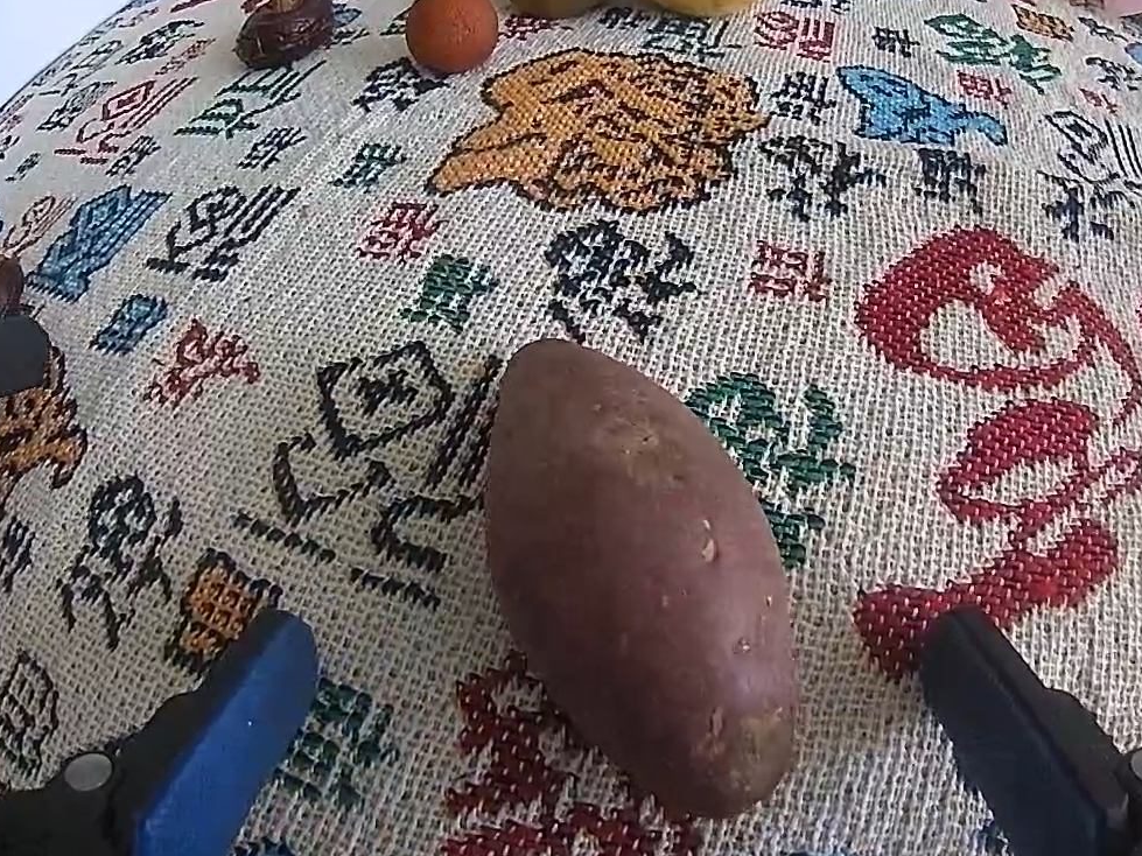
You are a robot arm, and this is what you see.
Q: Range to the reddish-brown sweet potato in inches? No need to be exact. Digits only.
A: 3
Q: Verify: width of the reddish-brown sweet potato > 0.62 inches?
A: Yep.
